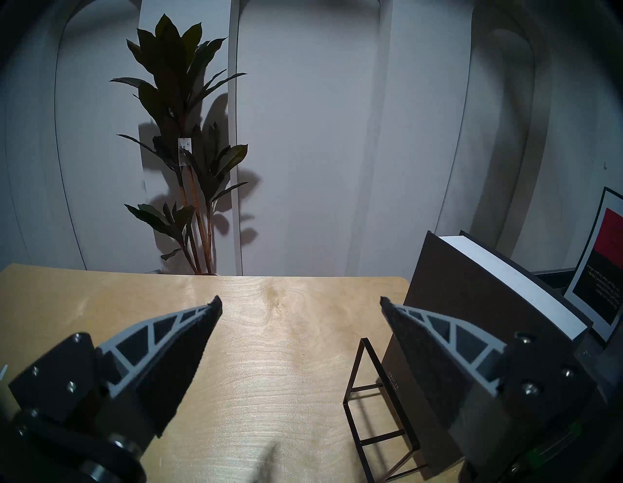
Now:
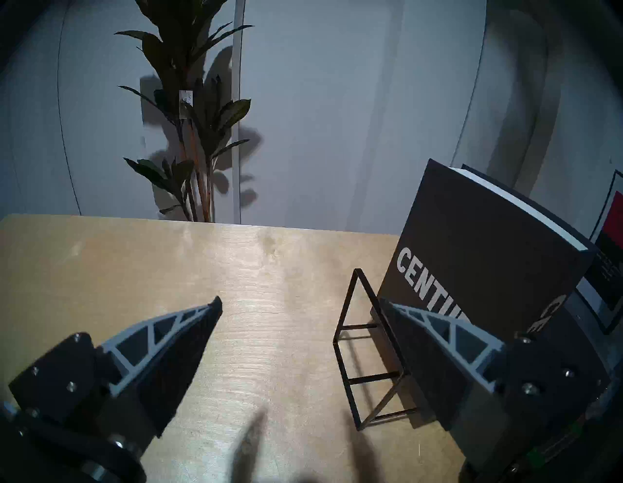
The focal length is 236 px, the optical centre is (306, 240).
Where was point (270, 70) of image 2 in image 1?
[265, 114]
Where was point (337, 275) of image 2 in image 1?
[342, 327]
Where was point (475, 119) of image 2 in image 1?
[466, 145]
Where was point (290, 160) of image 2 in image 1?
[288, 198]
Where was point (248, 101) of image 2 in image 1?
[245, 146]
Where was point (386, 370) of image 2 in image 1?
[397, 428]
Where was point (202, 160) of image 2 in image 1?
[202, 203]
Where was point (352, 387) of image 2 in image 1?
[365, 448]
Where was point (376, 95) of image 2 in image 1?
[367, 131]
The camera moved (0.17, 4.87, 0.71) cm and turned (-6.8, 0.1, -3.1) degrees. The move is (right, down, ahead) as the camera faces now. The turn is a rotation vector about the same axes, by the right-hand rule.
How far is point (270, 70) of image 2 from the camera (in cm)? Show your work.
Same point in image 1: (265, 114)
Lens distortion: too large to triangulate
Depth ≈ 122.4 cm
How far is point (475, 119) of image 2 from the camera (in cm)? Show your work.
Same point in image 1: (466, 145)
Lens distortion: too large to triangulate
Depth ≈ 138.9 cm
